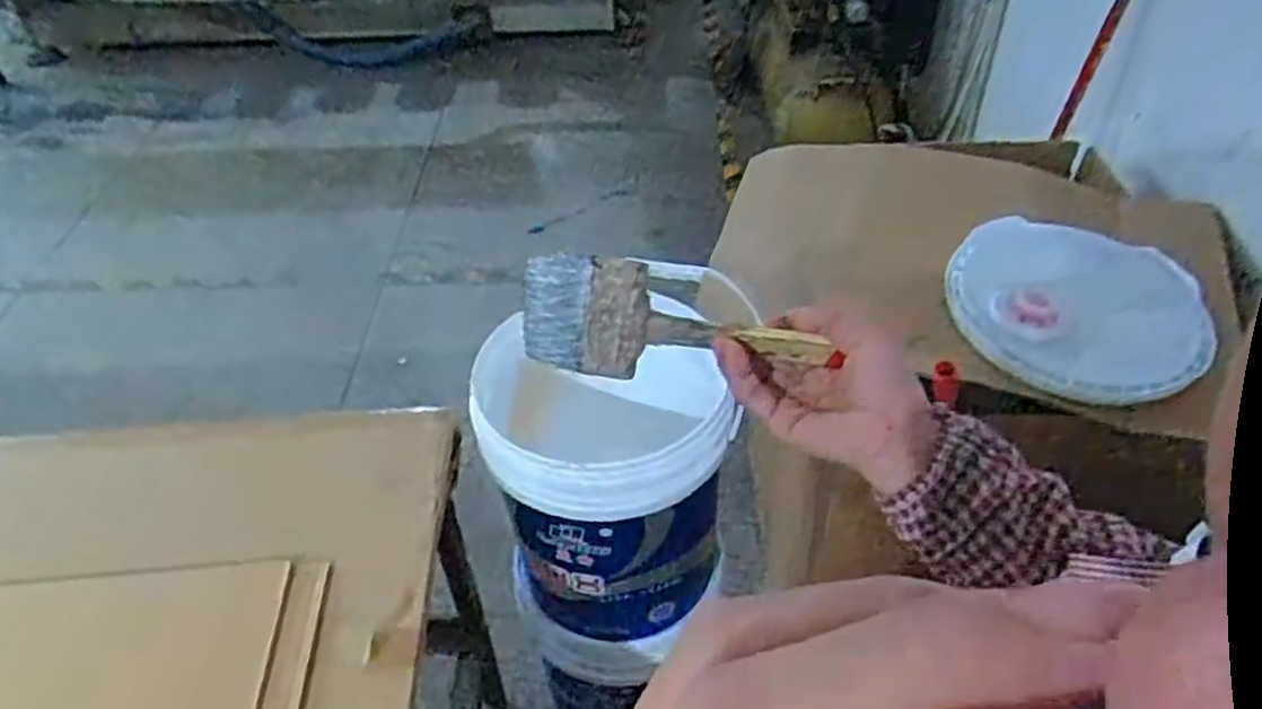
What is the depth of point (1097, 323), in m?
1.022
